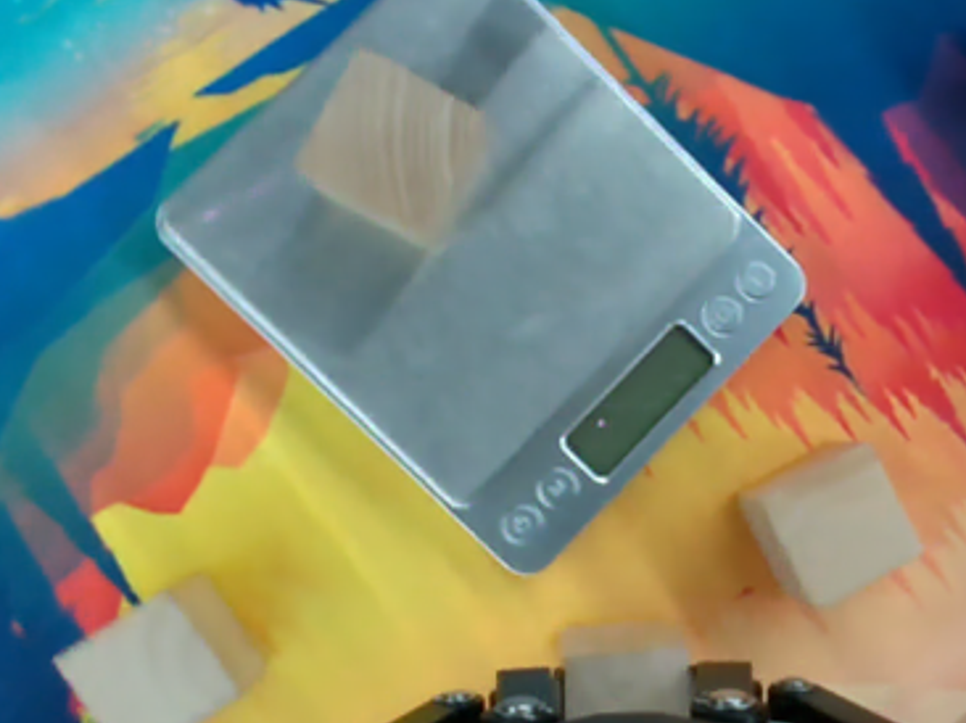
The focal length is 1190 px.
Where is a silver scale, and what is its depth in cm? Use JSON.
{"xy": [521, 352], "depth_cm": 29.3}
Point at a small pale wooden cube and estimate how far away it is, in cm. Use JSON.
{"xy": [824, 513], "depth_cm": 28.5}
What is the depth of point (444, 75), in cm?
29.2
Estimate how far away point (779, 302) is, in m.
0.303
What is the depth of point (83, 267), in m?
0.295
